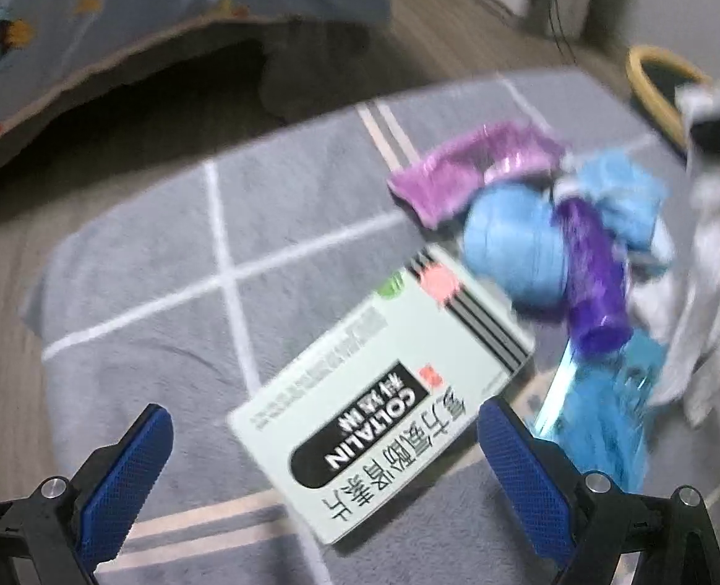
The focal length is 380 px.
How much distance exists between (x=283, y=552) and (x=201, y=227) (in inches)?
7.46

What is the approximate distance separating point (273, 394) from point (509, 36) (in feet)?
3.393

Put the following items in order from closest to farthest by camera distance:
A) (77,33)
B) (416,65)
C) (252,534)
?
(252,534) → (77,33) → (416,65)

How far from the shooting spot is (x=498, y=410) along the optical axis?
10.3 cm

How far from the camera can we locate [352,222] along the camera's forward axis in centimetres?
21.9

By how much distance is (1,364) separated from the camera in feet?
1.358

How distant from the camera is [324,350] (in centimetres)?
16.5

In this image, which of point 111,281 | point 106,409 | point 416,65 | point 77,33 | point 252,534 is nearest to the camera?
point 252,534

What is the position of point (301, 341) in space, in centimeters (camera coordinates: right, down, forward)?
(-2.9, 2.4, 18.8)

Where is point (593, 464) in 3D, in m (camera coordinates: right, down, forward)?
(0.113, 0.080, 0.143)

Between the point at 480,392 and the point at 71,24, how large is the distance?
0.700 meters

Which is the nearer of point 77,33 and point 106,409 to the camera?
point 106,409

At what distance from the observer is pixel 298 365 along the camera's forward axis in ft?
0.533

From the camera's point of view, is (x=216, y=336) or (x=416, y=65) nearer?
(x=216, y=336)

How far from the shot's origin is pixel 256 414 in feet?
0.505

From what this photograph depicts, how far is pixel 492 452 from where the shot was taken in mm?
103

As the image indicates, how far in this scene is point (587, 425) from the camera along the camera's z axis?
0.500ft

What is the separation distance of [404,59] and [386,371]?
0.758 metres

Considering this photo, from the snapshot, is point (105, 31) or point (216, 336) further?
point (105, 31)

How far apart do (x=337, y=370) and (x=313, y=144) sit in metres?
0.163

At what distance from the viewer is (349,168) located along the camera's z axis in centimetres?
23.7

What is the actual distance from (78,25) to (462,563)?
748 mm

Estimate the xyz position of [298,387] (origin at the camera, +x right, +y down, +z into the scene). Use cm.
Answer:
(-2.6, 4.1, 15.8)
